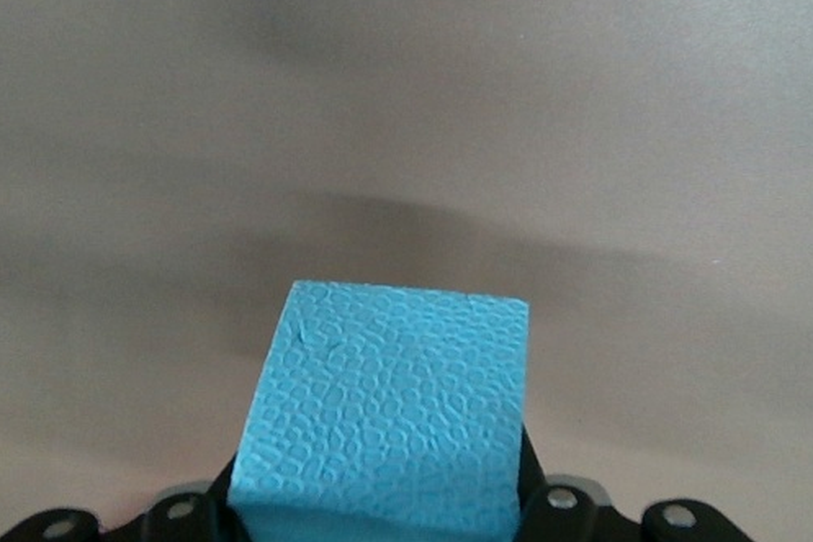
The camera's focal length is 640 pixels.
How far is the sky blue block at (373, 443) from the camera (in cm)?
12.5
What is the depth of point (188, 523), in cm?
10.8
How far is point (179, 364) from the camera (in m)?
0.279
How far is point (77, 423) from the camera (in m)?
0.307
